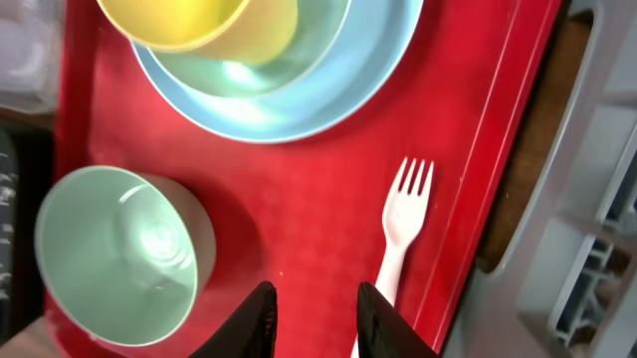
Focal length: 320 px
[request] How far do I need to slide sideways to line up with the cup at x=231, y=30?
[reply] left 34 millimeters
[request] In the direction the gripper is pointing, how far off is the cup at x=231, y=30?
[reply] about 69 millimeters
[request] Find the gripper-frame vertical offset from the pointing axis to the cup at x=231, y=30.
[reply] up 71 millimeters
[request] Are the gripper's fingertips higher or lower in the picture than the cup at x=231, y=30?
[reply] lower
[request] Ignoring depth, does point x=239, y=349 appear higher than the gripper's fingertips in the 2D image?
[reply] no
